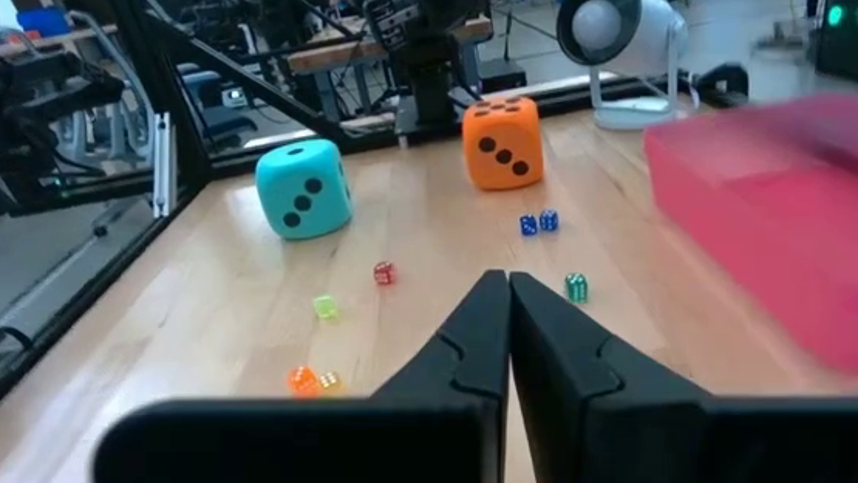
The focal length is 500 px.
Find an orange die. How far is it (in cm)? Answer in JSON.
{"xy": [503, 140], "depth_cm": 51.7}
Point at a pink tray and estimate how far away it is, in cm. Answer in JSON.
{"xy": [809, 186], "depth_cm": 43.8}
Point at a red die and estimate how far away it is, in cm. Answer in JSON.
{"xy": [382, 270], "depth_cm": 41.9}
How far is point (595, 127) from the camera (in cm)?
66.5
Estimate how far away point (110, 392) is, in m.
0.35
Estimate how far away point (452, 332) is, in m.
0.08
